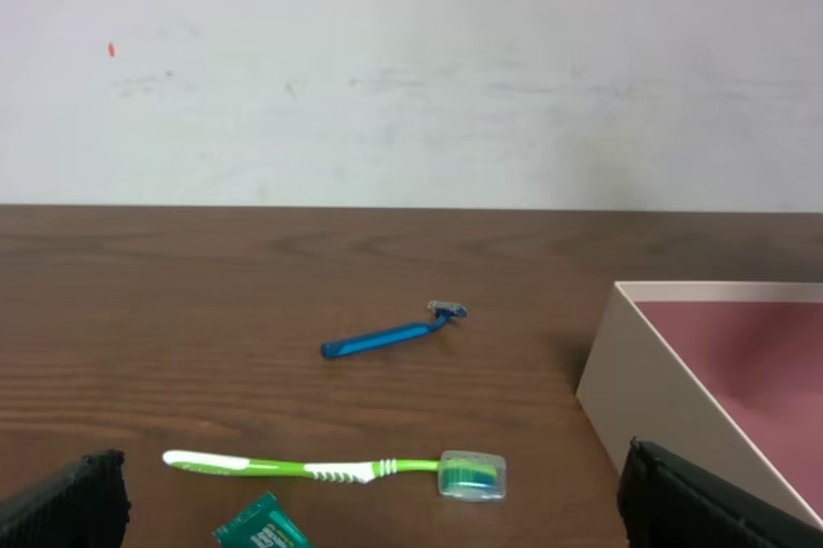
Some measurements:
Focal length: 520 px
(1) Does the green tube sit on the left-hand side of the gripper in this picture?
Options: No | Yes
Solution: Yes
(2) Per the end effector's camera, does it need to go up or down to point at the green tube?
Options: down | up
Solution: down
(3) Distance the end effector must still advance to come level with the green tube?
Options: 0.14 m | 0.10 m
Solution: 0.10 m
